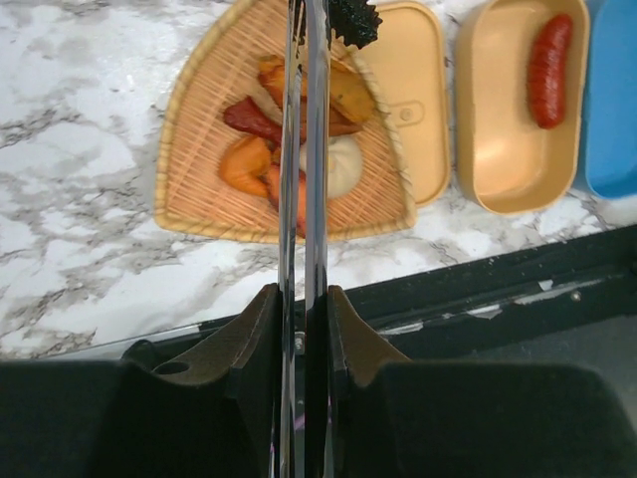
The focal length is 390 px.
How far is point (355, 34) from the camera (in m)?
0.245
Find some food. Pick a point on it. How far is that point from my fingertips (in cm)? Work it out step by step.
Where the fingertips would meet: pixel (304, 293), depth ≈ 14.9 cm
Food: pixel (549, 54), depth ≈ 33.9 cm
Ahead = object depth - fingertip depth = 33.9 - 14.9 = 19.0 cm
Right of the fingertips ≈ 20.7 cm
Down from the fingertips ≈ -18.5 cm
Distance = √(ahead² + right² + down²) = √(19.0² + 20.7² + (-18.5)²) = 33.6 cm
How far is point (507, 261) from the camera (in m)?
0.443
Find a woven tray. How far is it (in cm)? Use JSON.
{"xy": [195, 203], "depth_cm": 34.9}
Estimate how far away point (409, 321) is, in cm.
45.4
